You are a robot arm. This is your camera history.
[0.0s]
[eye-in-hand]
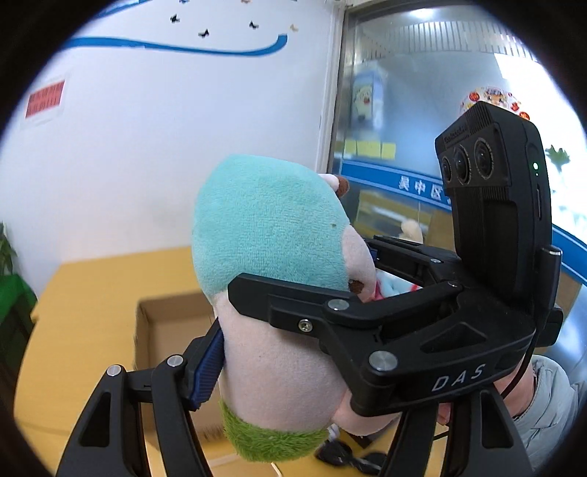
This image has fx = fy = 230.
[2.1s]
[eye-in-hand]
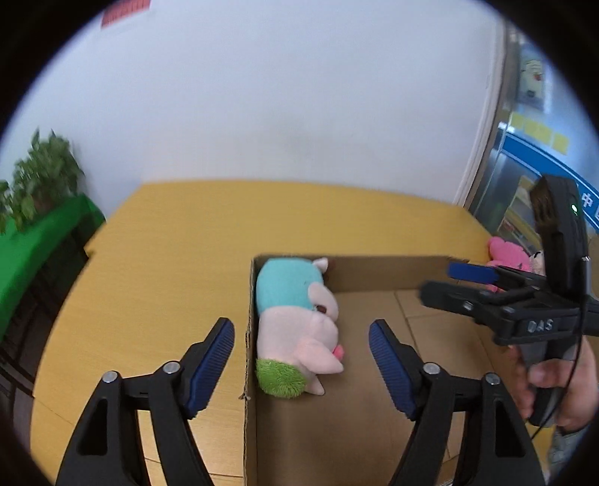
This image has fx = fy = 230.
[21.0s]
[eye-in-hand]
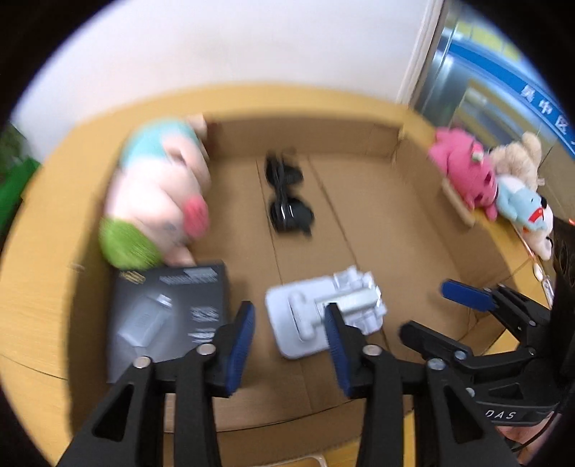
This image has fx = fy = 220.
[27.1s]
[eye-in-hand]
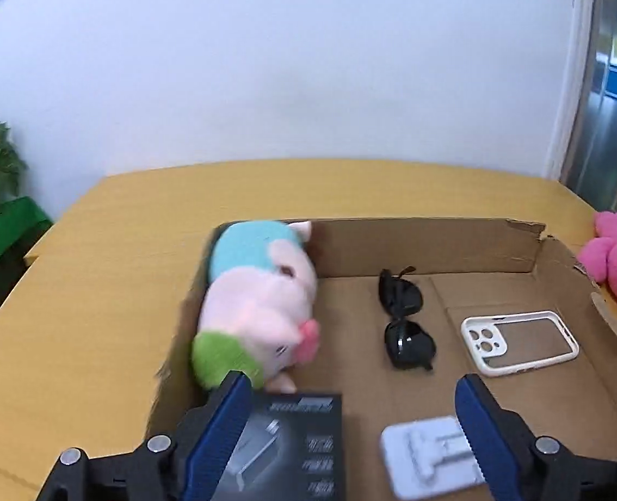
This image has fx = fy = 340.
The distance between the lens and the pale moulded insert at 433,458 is 19 cm.
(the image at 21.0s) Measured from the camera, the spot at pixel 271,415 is 15 cm away.
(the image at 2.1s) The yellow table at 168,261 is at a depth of 42 cm.
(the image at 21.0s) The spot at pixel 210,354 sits 7 cm from the camera.
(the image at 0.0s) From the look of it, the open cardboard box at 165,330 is 46 cm from the camera.
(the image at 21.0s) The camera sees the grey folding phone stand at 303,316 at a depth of 17 cm.
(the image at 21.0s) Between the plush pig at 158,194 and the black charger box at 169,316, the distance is 9 cm.
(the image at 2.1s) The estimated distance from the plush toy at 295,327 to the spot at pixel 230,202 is 48 cm.
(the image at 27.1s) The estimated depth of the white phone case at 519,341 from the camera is 31 cm.
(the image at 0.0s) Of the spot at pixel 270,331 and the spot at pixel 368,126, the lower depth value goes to the spot at pixel 270,331.
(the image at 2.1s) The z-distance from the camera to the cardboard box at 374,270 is 38 cm.
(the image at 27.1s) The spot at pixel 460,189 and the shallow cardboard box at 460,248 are 34 cm apart.
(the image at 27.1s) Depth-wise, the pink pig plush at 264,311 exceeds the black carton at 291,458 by 5 cm.
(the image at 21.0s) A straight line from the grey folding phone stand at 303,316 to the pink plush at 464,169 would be 43 cm long.
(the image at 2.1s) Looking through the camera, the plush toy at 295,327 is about 25 cm away.
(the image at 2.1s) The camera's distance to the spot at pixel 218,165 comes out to 79 cm.
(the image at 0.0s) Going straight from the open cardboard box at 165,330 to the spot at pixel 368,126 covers 114 cm.
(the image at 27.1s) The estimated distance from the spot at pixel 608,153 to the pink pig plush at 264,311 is 104 cm.
